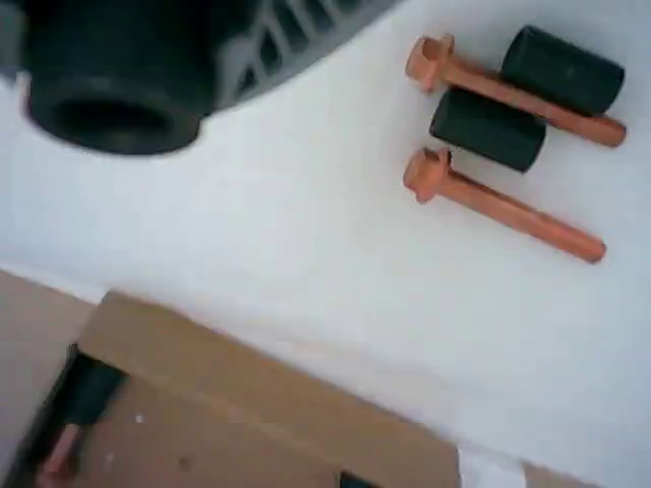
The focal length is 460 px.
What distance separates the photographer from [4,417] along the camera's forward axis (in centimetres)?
27.2

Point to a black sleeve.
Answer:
[111, 97]
